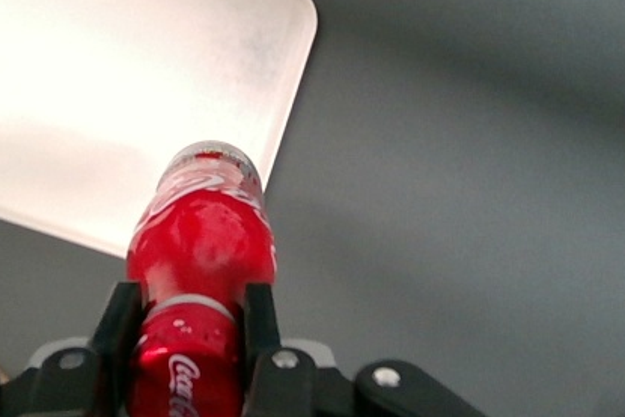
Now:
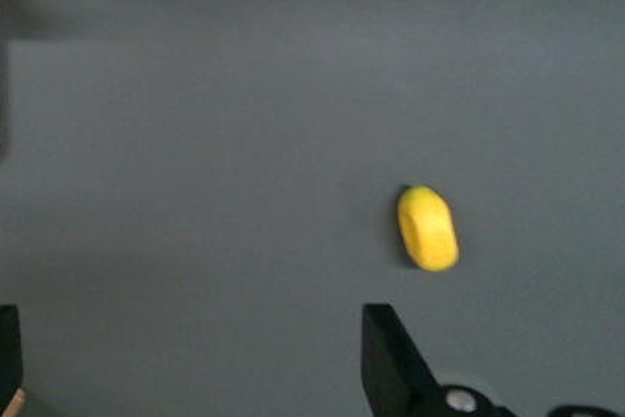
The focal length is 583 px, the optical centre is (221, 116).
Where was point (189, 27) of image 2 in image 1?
[489, 191]
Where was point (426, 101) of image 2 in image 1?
out of view
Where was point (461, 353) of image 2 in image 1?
out of view
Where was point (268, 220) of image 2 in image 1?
out of view
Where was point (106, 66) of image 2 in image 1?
[386, 207]
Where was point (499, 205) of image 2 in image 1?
out of view
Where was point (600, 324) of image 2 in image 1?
out of view
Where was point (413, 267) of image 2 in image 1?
out of view
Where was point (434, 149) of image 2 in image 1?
out of view
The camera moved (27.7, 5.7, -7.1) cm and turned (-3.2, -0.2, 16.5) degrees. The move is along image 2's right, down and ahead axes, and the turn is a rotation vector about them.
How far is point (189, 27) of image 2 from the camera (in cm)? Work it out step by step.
Match in image 1: (489, 191)
Lens distortion: small
Corrected for the turn = (489, 191) rotated by (3.2, 0.2, -16.5) degrees = (497, 79)
Shift in x = 497 - 189 = 308 px
Pixels from centre = 497 - 221 = 276 px
Depth = (focal length × move right - pixels from centre × move ahead) / shift = (583 × 27.7 - 276 × (-7.1)) / 308 = (16149.1 - (-1959.6)) / 308 = 18108.7 / 308 = 58.8 cm
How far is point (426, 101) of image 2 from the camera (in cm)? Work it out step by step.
Match in image 1: out of view, so can't triangulate
Estimated depth ≈ 59.6 cm
